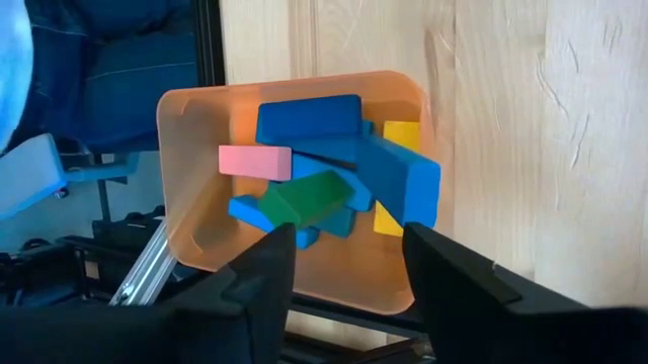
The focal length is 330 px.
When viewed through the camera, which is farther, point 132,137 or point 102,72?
point 132,137

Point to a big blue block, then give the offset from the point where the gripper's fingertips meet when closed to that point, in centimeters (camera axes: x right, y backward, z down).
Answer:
[399, 182], offset (2.2, -3.1, -1.8)

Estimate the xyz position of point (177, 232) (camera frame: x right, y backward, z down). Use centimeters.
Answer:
(-11.1, -25.0, 3.9)

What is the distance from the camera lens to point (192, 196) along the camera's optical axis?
0.849 feet

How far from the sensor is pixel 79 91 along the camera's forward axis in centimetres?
67.6

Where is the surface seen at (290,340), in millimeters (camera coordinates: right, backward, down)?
(-28, -281, 137)

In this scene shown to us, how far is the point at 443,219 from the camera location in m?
0.219

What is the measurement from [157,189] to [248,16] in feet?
4.972

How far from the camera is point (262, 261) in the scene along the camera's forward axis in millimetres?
74

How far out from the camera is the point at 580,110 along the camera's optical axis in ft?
0.580

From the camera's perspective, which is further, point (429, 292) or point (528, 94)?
point (528, 94)

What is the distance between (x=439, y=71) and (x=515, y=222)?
10.5 cm

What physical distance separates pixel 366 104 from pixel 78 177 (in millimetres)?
864

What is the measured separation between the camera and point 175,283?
0.829ft

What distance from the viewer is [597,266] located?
0.184 metres

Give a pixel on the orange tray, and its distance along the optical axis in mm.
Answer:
(187,161), 251 mm

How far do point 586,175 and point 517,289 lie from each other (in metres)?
0.164

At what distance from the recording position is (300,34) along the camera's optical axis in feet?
0.802
